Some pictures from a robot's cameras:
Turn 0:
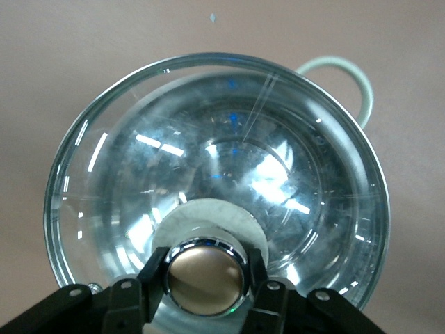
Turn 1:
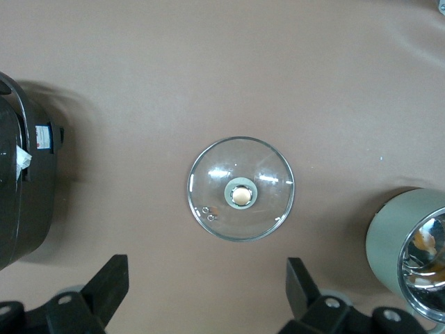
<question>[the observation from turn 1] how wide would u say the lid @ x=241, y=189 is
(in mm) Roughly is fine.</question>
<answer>Approx. 238 mm.</answer>
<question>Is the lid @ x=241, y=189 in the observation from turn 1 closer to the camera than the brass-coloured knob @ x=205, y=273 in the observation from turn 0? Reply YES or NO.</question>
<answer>NO.</answer>
